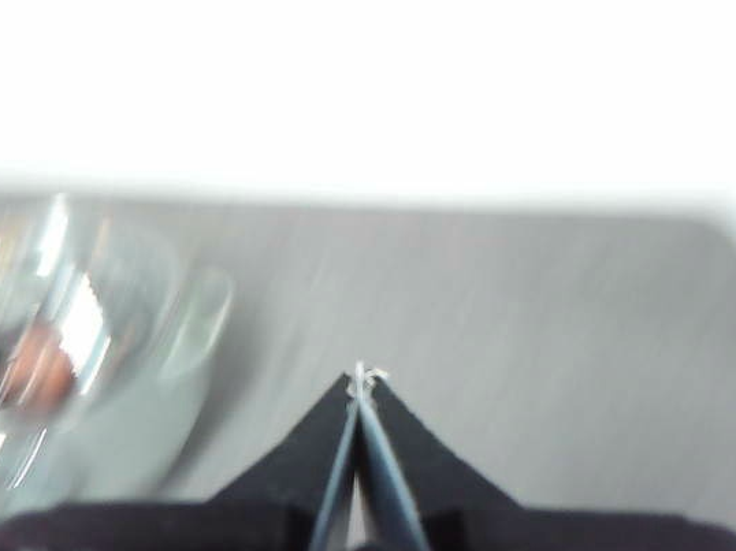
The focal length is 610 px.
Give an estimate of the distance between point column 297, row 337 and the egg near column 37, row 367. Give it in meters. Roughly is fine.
0.23

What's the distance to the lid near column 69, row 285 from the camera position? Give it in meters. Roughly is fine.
0.56

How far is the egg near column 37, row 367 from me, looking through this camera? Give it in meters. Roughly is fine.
0.53

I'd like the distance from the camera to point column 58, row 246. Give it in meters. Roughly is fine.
0.54

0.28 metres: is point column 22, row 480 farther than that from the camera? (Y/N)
Y

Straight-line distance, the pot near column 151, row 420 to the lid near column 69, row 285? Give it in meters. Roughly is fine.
0.17

